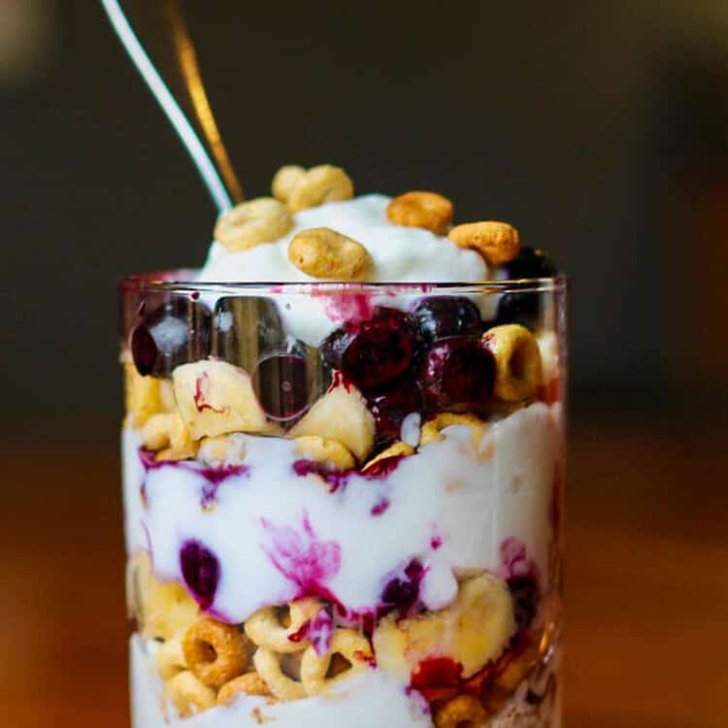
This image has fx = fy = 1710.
Operator: Figure out the length of the toasted oat cereal ring at (329, 254).
Robot: 1.4 centimetres
Operator: What's the physical length of the glass rim?
Robot: 7.5 centimetres
Operator: Actual length of the dark blueberry at (373, 347), please.
Robot: 1.5 centimetres
Operator: Say the depth of the dark blueberry at (373, 347).
Robot: 27.5 centimetres
